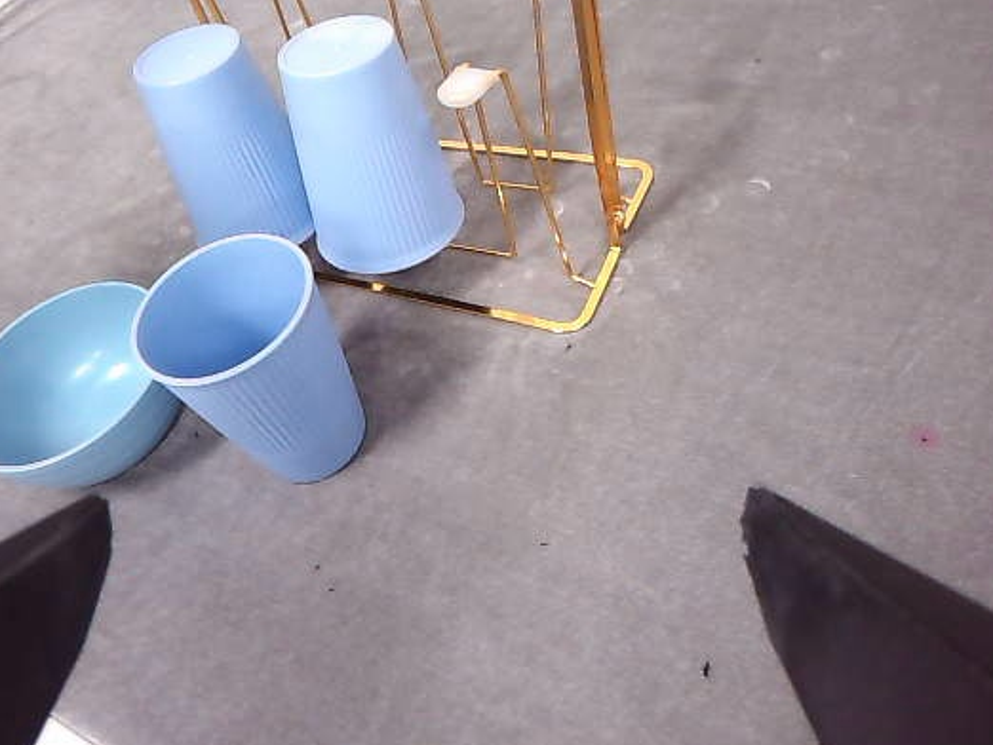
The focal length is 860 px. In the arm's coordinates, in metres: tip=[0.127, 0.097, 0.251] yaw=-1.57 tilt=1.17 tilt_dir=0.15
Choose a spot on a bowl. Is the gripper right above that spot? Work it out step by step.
Bowl: pixel (58, 407)
Going straight down, the gripper lands: below the image
Gap right in the image ≈ -0.288 m
Gap up in the image ≈ 0.238 m
Image right, in the arm's axes = (cos(yaw), sin(yaw)) = (cos(-1.57), sin(-1.57)) = (0.001, -1.000)
Image up, in the arm's axes = (-sin(yaw), cos(yaw)) = (1.000, 0.001)
Move = gap right × image right + gap up × image up = -0.288 × (0.001, -1.000) + 0.238 × (1.000, 0.001) = (0.238, 0.288) m
Target = tip + move = (0.127, 0.097) + (0.238, 0.288) = (0.365, 0.385) m
Length of the move = √(0.238² + 0.288²) = 0.374 m
Lined up (within 0.02 m)? 0.374 ≥ 0.02, so no
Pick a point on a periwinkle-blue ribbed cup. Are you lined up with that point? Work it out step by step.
Periwinkle-blue ribbed cup: pixel (217, 118)
Going straight down, the gripper lands: below the image
Gap right in the image ≈ -0.141 m
Gap up in the image ≈ 0.302 m
Image right, in the arm's axes = (cos(yaw), sin(yaw)) = (cos(-1.57), sin(-1.57)) = (0.001, -1.000)
Image up, in the arm's axes = (-sin(yaw), cos(yaw)) = (1.000, 0.001)
Move = gap right × image right + gap up × image up = -0.141 × (0.001, -1.000) + 0.302 × (1.000, 0.001) = (0.302, 0.141) m
Target = tip + move = (0.127, 0.097) + (0.302, 0.141) = (0.429, 0.238) m
Length of the move = √(0.302² + 0.141²) = 0.333 m
Lined up (within 0.02 m)? 0.333 ≥ 0.02, so no
